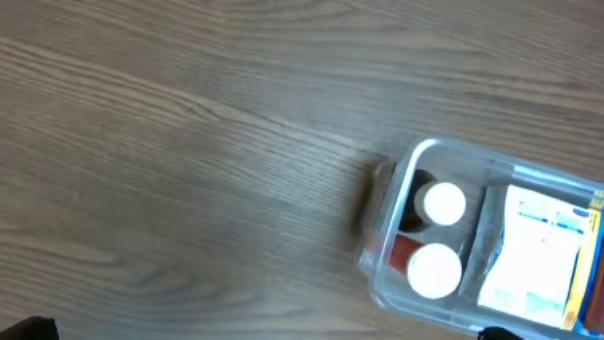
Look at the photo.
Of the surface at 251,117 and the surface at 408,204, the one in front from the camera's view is the surface at 408,204.
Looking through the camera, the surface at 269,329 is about 40 cm away.
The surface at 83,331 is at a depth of 38 cm.
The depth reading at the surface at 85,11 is 38 cm.
